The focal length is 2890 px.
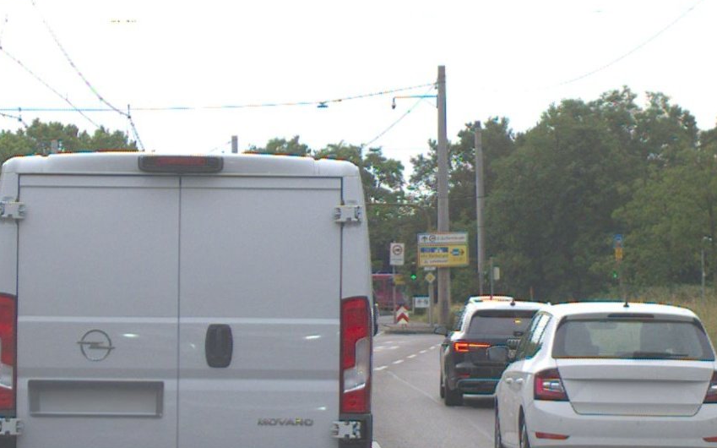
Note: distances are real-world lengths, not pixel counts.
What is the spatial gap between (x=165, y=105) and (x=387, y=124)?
1.09 metres

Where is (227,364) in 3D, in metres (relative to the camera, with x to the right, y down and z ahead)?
(-0.65, 0.69, 14.24)

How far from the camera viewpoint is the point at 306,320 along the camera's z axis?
14.3 meters

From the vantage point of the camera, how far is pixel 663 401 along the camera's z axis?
2153 centimetres

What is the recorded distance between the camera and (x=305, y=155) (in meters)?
14.3

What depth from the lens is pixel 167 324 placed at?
14.2 m

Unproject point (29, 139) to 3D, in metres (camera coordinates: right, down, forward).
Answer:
(-1.62, -0.41, 14.29)

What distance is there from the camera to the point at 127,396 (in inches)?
559

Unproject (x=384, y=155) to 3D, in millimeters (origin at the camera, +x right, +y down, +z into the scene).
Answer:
(130, -339, 14442)

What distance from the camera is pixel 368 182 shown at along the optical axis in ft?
47.1

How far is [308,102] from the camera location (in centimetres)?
1436

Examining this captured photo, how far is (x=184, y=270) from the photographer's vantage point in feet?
46.8

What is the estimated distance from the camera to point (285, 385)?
14288mm
